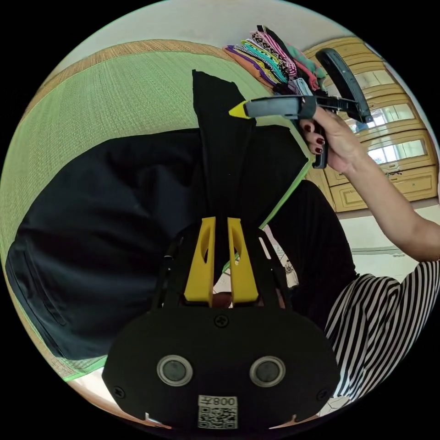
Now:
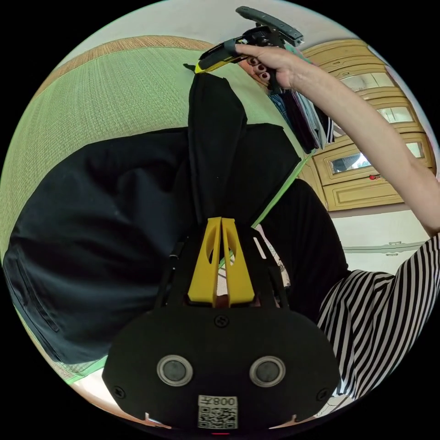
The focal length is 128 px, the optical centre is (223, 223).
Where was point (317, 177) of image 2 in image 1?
[324, 178]
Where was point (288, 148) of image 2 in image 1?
[295, 148]
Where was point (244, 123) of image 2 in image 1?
[253, 125]
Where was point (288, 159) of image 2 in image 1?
[295, 160]
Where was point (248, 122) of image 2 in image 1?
[257, 124]
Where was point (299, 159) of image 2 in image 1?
[306, 160]
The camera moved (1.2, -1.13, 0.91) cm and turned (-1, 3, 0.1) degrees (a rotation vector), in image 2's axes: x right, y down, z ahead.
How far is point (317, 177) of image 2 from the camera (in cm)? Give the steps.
Match in image 1: (324, 178)
Lens distortion: too large to triangulate
Depth: about 135.2 cm
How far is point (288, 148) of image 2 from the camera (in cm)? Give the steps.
Match in image 1: (295, 148)
Lens distortion: too large to triangulate
Depth: about 44.7 cm
